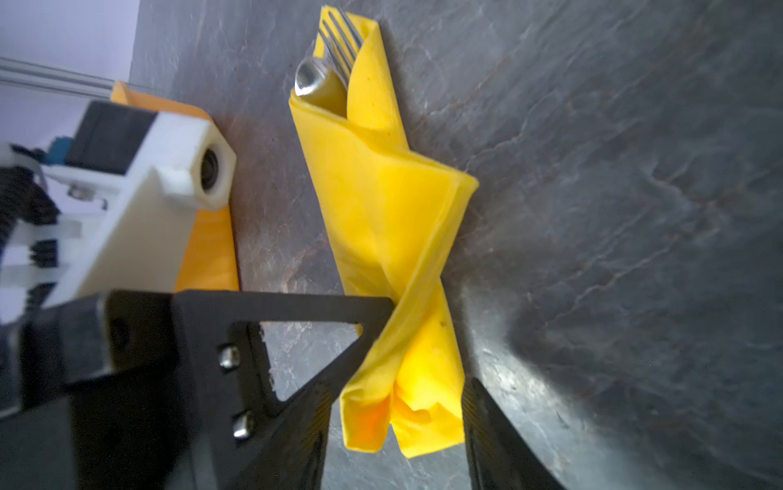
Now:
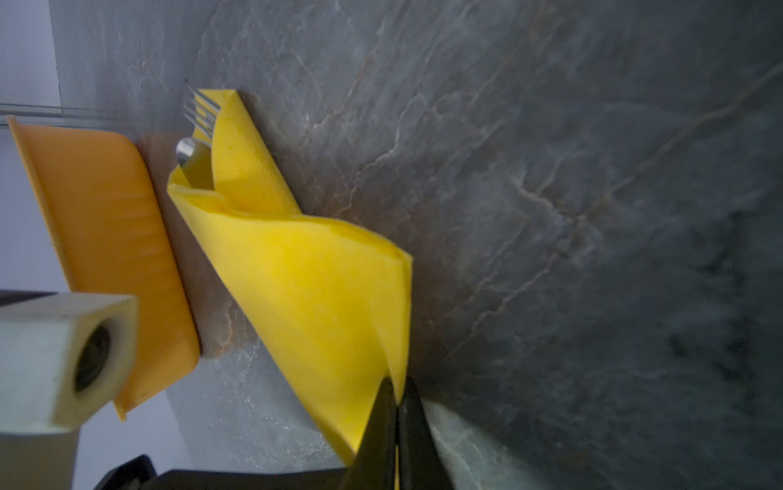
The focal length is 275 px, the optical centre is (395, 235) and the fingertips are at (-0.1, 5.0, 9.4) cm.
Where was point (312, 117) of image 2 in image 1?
[432, 105]
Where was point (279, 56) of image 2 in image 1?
[406, 50]
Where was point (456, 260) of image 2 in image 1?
[568, 238]
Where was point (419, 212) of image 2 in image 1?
[534, 194]
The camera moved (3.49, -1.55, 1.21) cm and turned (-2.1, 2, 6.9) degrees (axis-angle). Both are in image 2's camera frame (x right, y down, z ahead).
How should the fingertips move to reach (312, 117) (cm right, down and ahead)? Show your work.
Same point in image 1: (432, 105)
Lens distortion: small
With the camera's turn undone = (432, 105) rotated by (2.1, -2, -6.9) degrees = (406, 90)
Parallax in x = 406 − 312 = 94 px
Pixels from centre = 406 − 395 = 11 px
Depth = (focal length × move right − pixels from centre × move ahead) ÷ parallax = (275 × 3.49 − 11 × 1.21) ÷ 94 = (959.75 − 13.31) ÷ 94 = 946.44 ÷ 94 = 10.1 cm
Right of the camera ≈ -3.0 cm
Down from the camera ≈ -4.1 cm
From the fingertips = (right, down, depth) − fingertips = (-3.0, -4.1, 10.1) − (-0.1, 5.0, 9.4) = (-2.9, -9.1, 0.7) cm
Is that point where the fingertips would close? no
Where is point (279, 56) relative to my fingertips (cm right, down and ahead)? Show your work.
Same point in image 1: (406, 50)
Lens distortion: small
With the camera's turn undone = (406, 50) rotated by (2.1, -2, -6.9) degrees = (373, 35)
Parallax in x = 373 − 279 = 94 px
Pixels from centre = 373 − 395 = -22 px
Depth = (focal length × move right − pixels from centre × move ahead) ÷ parallax = (275 × 3.49 − (-22) × 1.21) ÷ 94 = (959.75 − (-26.62)) ÷ 94 = 986.37 ÷ 94 = 10.5 cm
Right of the camera ≈ -4.4 cm
Down from the camera ≈ -6.4 cm
From the fingertips = (right, down, depth) − fingertips = (-4.4, -6.4, 10.5) − (-0.1, 5.0, 9.4) = (-4.3, -11.4, 1.1) cm
Is that point where the fingertips would close? no
